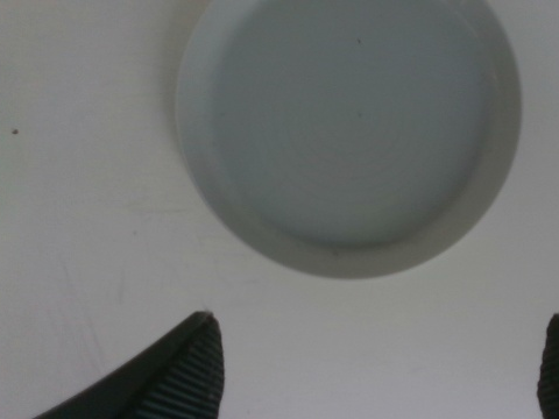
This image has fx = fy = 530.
Say the move that gets the fingers lined up with the white bowl at (348, 97).
Answer: Move 1.1 cm to the left and 2.6 cm up to align with the white bowl at (348, 97).
What is the forward (approach-axis) distance from the jaw tips to the white bowl at (348, 97)?
Answer: About 20.4 cm along the axis.
